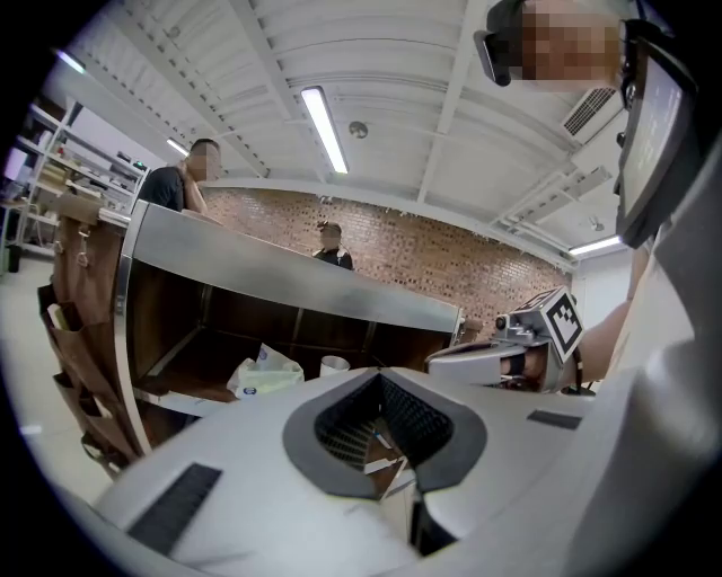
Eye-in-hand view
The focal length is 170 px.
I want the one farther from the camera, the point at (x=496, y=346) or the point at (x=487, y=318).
the point at (x=487, y=318)

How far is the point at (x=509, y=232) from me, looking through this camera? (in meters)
~2.20 m

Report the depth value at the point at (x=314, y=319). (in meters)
~0.66 m

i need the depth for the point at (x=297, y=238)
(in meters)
~2.43 m

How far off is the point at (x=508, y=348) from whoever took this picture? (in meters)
~0.15 m

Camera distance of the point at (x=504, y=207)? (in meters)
~1.90 m

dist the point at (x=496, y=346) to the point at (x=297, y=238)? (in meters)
~2.70 m

